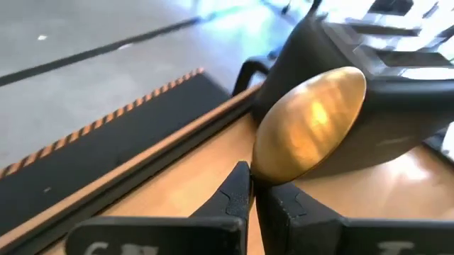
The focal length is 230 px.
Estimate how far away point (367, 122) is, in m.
0.218
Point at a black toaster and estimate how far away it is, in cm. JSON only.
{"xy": [397, 92], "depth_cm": 19.8}
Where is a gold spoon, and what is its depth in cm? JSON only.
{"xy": [311, 129], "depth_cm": 7.1}
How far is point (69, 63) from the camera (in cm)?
140.5
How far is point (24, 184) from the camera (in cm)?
98.5
